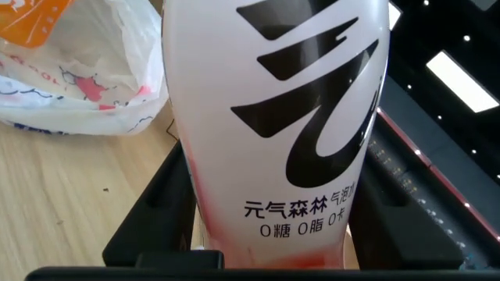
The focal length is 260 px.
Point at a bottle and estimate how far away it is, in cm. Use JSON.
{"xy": [276, 62], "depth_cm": 5.6}
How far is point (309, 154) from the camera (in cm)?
6.7
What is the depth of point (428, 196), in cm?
175.1
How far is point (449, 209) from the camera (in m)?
1.721
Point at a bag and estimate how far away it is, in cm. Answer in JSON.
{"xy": [83, 86], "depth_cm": 33.5}
